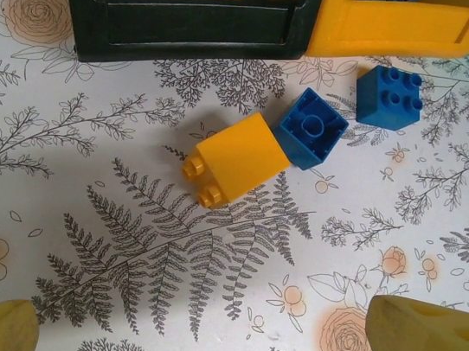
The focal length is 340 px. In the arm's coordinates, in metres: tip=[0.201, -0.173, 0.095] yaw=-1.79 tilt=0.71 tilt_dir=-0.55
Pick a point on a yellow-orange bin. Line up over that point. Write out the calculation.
Yellow-orange bin: at (429, 27)
Going straight down, the gripper lands at: (158, 291)
Offset right in the picture ≈ 0.151 m
Offset up in the picture ≈ 0.145 m
Picture right, in the arm's axes = (cos(yaw), sin(yaw)) = (cos(-1.79), sin(-1.79)) = (-0.217, -0.976)
Picture up, in the arm's axes = (-sin(yaw), cos(yaw)) = (0.976, -0.217)
Move = offset right * picture right + offset up * picture up = 0.151 * (-0.217, -0.976) + 0.145 * (0.976, -0.217) = (0.109, -0.179) m
New position = tip + move = (0.201, -0.173) + (0.109, -0.179) = (0.310, -0.352) m
Length of the move = sqrt(0.109^2 + (-0.179)^2) = 0.210 m
Lined up before the move (within 0.02 m)? 0.210 >= 0.02, so no
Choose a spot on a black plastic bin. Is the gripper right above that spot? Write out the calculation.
Black plastic bin: at (118, 28)
Going straight down, the gripper lands at: (158, 291)
Offset right in the picture ≈ -0.025 m
Offset up in the picture ≈ 0.115 m
Picture right, in the arm's axes = (cos(yaw), sin(yaw)) = (cos(-1.79), sin(-1.79)) = (-0.217, -0.976)
Picture up, in the arm's axes = (-sin(yaw), cos(yaw)) = (0.976, -0.217)
Move = offset right * picture right + offset up * picture up = -0.025 * (-0.217, -0.976) + 0.115 * (0.976, -0.217) = (0.118, -0.001) m
New position = tip + move = (0.201, -0.173) + (0.118, -0.001) = (0.319, -0.174) m
Length of the move = sqrt(0.118^2 + (-0.001)^2) = 0.118 m
Lined up (within 0.02 m)? 0.118 >= 0.02, so no
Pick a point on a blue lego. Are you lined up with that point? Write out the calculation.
Blue lego: at (311, 128)
Going straight down, the gripper lands at: (158, 291)
Offset right in the picture ≈ 0.084 m
Offset up in the picture ≈ 0.087 m
Picture right, in the arm's axes = (cos(yaw), sin(yaw)) = (cos(-1.79), sin(-1.79)) = (-0.217, -0.976)
Picture up, in the arm's axes = (-sin(yaw), cos(yaw)) = (0.976, -0.217)
Move = offset right * picture right + offset up * picture up = 0.084 * (-0.217, -0.976) + 0.087 * (0.976, -0.217) = (0.067, -0.101) m
New position = tip + move = (0.201, -0.173) + (0.067, -0.101) = (0.268, -0.274) m
Length of the move = sqrt(0.067^2 + (-0.101)^2) = 0.121 m
Lined up (within 0.02 m)? 0.121 >= 0.02, so no
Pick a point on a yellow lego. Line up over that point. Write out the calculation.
Yellow lego: at (240, 156)
Going straight down, the gripper lands at: (158, 291)
Offset right in the picture ≈ 0.034 m
Offset up in the picture ≈ 0.063 m
Picture right, in the arm's axes = (cos(yaw), sin(yaw)) = (cos(-1.79), sin(-1.79)) = (-0.217, -0.976)
Picture up, in the arm's axes = (-sin(yaw), cos(yaw)) = (0.976, -0.217)
Move = offset right * picture right + offset up * picture up = 0.034 * (-0.217, -0.976) + 0.063 * (0.976, -0.217) = (0.054, -0.047) m
New position = tip + move = (0.201, -0.173) + (0.054, -0.047) = (0.255, -0.220) m
Length of the move = sqrt(0.054^2 + (-0.047)^2) = 0.072 m
Lined up before the move (within 0.02 m)? 0.072 >= 0.02, so no
